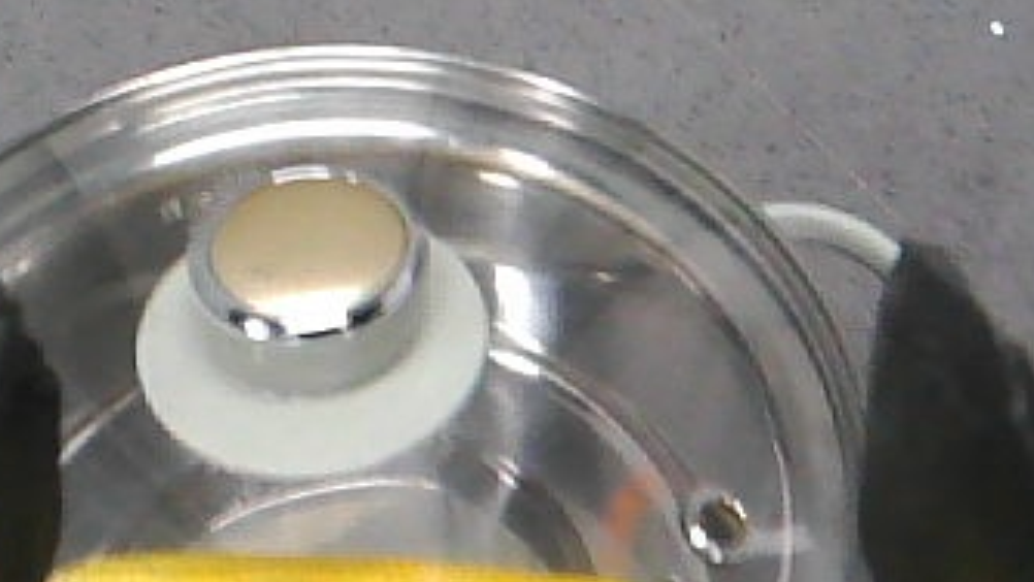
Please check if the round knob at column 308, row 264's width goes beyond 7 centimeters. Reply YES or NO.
NO
